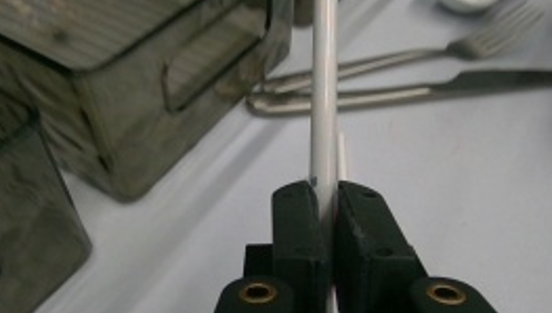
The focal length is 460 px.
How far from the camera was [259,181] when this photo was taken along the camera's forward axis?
228mm

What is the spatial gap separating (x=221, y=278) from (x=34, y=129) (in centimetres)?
9.3

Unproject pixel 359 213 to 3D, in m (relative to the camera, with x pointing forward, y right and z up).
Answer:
(0.089, 0.017, -0.011)

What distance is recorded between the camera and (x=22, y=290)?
0.167 meters

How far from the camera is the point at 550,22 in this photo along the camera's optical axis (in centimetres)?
33.7

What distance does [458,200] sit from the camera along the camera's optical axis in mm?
225

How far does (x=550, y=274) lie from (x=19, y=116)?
224 mm

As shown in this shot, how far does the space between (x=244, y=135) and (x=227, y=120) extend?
0.014 metres

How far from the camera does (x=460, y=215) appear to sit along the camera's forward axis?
219 millimetres

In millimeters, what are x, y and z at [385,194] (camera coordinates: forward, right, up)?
(226, 55, -19)

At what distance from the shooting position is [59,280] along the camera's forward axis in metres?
0.184

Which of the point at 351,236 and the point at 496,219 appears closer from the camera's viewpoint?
the point at 351,236

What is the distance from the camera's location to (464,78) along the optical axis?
283 mm

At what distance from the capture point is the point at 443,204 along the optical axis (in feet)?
0.731

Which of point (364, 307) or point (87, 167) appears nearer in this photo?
point (364, 307)

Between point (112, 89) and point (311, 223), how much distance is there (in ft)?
0.370

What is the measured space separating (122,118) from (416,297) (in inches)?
5.76

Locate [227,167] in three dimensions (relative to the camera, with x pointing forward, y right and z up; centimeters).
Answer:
(23.3, -2.4, -0.6)

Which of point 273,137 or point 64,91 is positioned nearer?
point 64,91

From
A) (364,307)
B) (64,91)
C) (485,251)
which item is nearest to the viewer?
(364,307)

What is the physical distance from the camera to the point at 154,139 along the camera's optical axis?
0.205 meters

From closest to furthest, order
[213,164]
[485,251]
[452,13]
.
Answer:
[485,251] < [213,164] < [452,13]

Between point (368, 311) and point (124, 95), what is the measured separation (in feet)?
0.444
